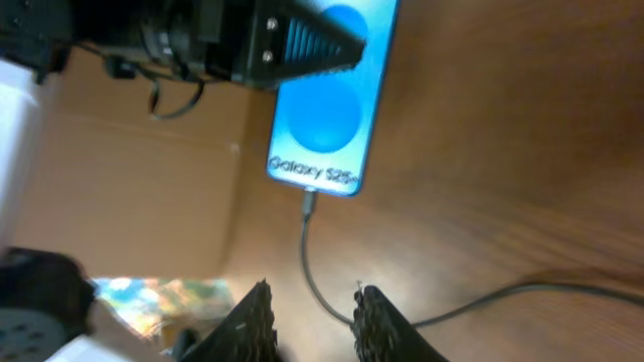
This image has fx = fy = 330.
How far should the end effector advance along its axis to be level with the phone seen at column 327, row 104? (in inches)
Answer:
6.6 in
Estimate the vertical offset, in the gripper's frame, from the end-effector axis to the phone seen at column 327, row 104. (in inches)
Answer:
up: 0.9 in
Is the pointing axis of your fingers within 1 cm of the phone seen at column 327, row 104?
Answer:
no
